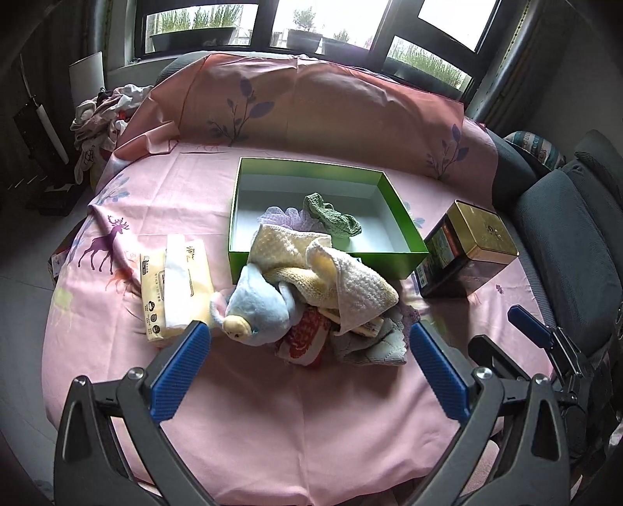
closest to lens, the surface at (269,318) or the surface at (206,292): The surface at (269,318).
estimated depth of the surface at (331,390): 0.251 m.
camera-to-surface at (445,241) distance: 0.316 m.
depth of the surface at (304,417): 0.225 m.
